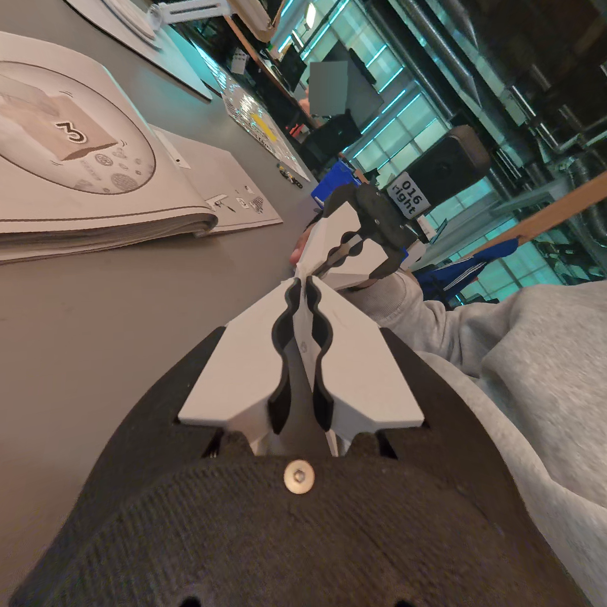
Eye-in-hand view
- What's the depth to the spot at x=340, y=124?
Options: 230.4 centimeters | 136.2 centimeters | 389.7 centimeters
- 230.4 centimeters
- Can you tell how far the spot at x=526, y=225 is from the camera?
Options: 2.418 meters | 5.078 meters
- 2.418 meters
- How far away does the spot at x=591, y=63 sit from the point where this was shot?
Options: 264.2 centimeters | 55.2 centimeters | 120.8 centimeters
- 264.2 centimeters
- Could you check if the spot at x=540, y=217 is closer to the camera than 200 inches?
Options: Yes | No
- Yes
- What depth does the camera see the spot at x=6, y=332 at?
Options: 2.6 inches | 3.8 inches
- 3.8 inches
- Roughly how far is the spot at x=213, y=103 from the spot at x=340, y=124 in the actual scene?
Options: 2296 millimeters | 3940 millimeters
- 2296 millimeters
